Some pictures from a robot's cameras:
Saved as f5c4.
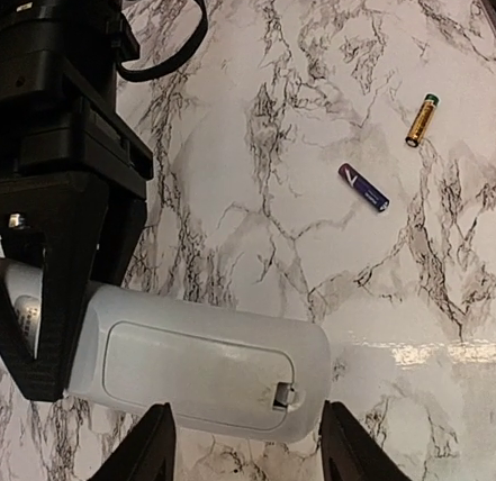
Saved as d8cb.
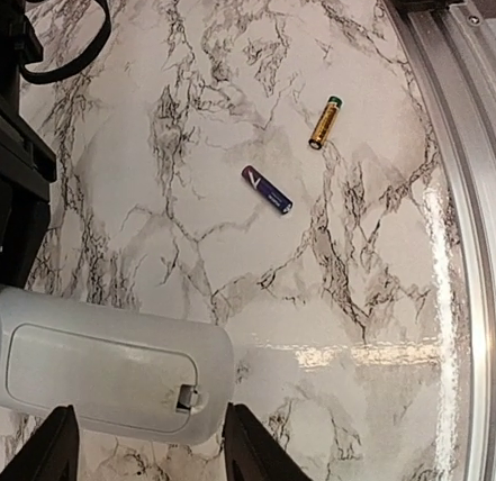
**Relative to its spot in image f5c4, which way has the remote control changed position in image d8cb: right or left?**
left

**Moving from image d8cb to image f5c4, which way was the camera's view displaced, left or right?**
left

